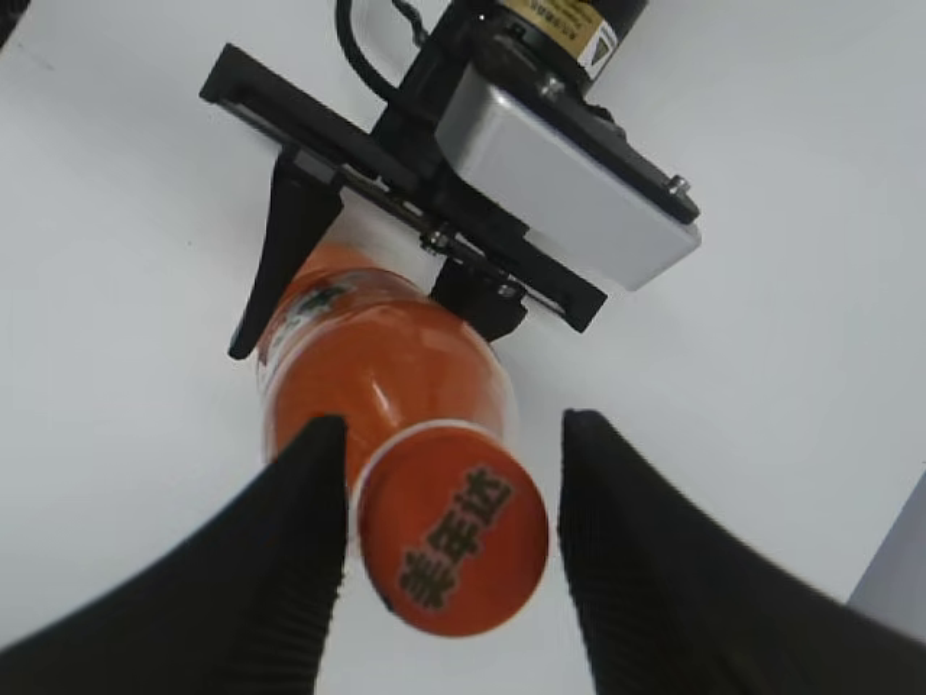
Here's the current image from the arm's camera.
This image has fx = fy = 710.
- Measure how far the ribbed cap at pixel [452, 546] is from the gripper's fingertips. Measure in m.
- 0.018 meters
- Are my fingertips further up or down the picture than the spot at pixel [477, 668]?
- up
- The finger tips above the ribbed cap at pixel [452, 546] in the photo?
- yes
